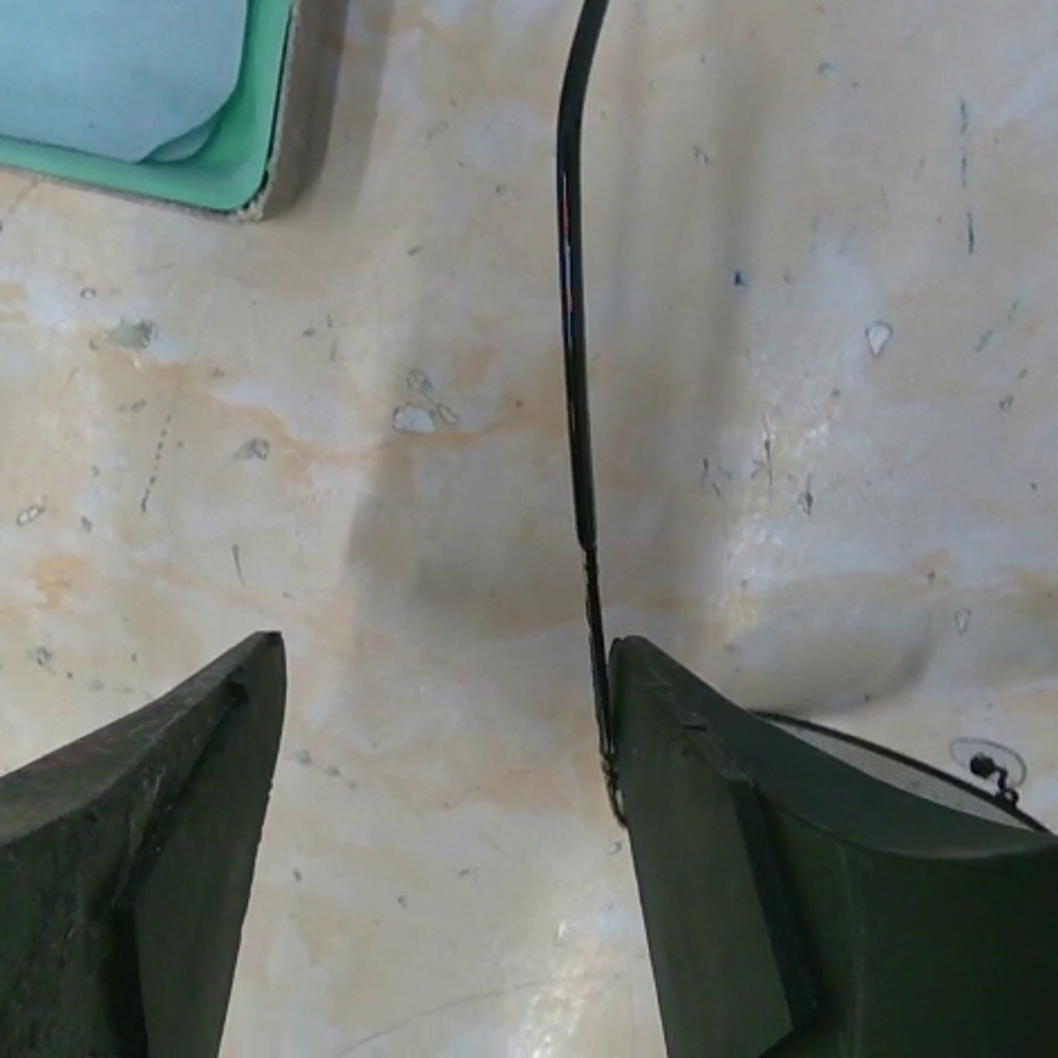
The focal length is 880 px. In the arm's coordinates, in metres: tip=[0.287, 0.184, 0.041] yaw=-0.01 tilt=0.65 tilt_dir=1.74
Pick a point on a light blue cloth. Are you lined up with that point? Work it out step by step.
Light blue cloth: pixel (119, 72)
Where the gripper would land if lowered vertically: (468, 596)
Offset right in the image ≈ -0.061 m
Offset up in the image ≈ 0.095 m
Image right, in the arm's axes = (cos(yaw), sin(yaw)) = (cos(-0.01), sin(-0.01)) = (1.000, -0.010)
Image up, in the arm's axes = (-sin(yaw), cos(yaw)) = (0.010, 1.000)
Move = offset right * image right + offset up * image up = -0.061 * (1.000, -0.010) + 0.095 * (0.010, 1.000) = (-0.060, 0.096) m
New position = tip + move = (0.287, 0.184) + (-0.060, 0.096) = (0.227, 0.280) m
Length of the move = sqrt((-0.060)^2 + 0.096^2) = 0.113 m
Lined up (within 0.02 m)? 0.113 >= 0.02, so no
